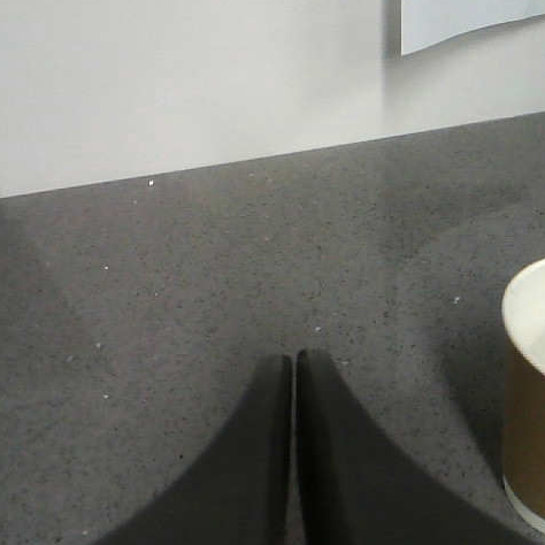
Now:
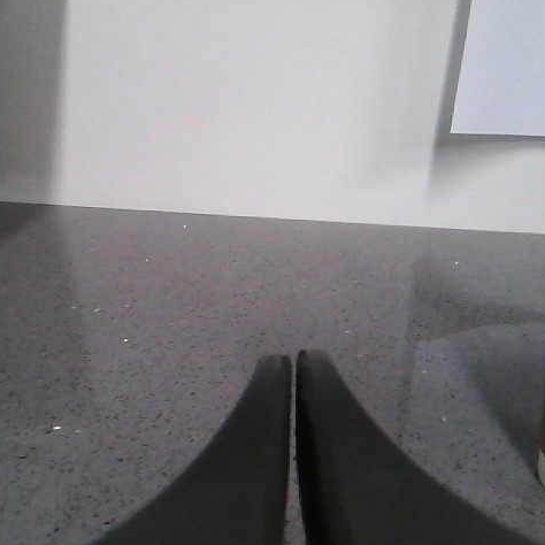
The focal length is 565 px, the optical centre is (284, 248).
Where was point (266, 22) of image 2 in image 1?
out of view
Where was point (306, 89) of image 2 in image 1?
[232, 22]
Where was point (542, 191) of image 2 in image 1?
[501, 82]
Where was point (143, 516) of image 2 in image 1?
on the gripper
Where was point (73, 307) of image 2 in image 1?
[46, 355]
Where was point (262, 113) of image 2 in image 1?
[189, 57]
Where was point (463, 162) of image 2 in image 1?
[416, 68]
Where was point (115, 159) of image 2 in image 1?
[43, 134]
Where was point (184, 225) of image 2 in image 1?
[136, 197]
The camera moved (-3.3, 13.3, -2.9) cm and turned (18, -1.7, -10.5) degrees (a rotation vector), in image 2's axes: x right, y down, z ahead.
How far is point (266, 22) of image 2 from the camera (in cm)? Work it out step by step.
Same point in image 1: out of view, so can't triangulate
Depth: about 60.3 cm
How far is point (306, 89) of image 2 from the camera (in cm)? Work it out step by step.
Same point in image 1: (232, 22)
Lens distortion: small
Without the rotation = (232, 22) rotated by (-18, 1.7, 10.5) degrees = (275, 206)
Parallax in y = 206 - 89 = 117 px
Pixels from centre = 206 - 248 = -42 px
Depth = (focal length * move down - pixels from centre * move ahead) / parallax = (565 * 13.3 - (-42) * (-2.9)) / 117 = (7514.5 - 121.8) / 117 = 7392.7 / 117 = 63.2 cm
